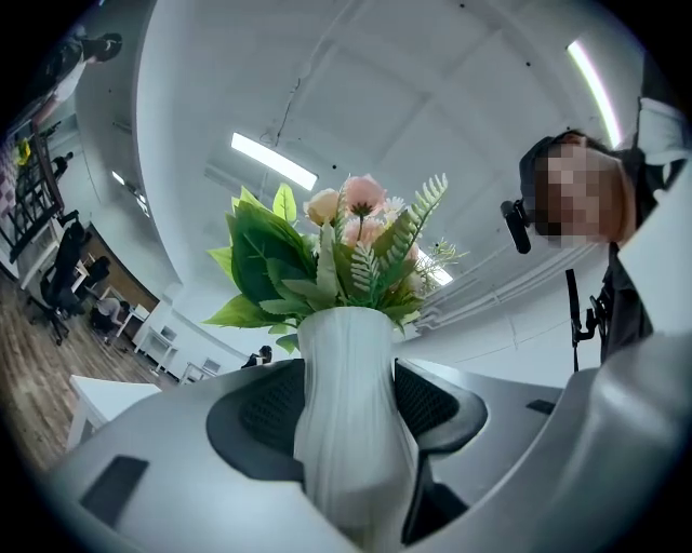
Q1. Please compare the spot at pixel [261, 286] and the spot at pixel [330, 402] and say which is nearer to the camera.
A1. spot at pixel [330, 402]

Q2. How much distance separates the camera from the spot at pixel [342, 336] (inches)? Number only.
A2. 3.4

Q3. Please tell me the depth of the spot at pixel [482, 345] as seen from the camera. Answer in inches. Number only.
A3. 86.9

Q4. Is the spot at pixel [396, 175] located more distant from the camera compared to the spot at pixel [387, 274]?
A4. yes

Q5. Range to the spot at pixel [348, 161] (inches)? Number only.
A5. 81.2

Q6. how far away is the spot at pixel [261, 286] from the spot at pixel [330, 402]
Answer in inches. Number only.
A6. 3.3

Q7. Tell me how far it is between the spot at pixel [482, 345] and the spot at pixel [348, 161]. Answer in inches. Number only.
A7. 143.1

